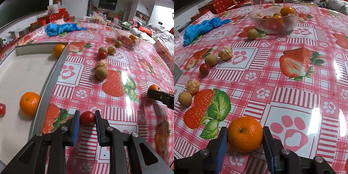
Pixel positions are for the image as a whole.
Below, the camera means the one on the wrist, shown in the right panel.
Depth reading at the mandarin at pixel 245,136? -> 9.9 cm
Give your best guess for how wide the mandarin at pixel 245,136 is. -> 3.4 cm
